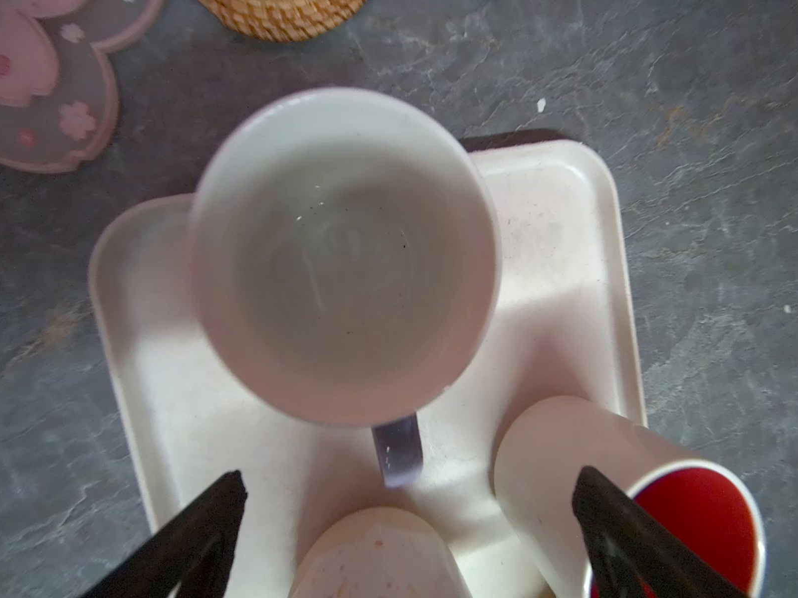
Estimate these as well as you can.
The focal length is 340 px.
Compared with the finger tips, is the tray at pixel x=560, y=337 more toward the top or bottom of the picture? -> Top
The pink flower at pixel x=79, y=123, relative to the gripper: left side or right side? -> Left
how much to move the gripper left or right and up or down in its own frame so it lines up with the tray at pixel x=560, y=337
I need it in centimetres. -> Right 9.5 centimetres, down 2.6 centimetres
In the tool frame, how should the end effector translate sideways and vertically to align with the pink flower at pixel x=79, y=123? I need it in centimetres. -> Left 14.7 centimetres, up 8.5 centimetres
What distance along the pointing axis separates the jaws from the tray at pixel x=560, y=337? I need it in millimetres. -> ~111 millimetres
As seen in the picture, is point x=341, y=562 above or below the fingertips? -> Below
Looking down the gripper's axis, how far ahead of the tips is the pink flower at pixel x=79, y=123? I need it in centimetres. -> ~10.9 centimetres
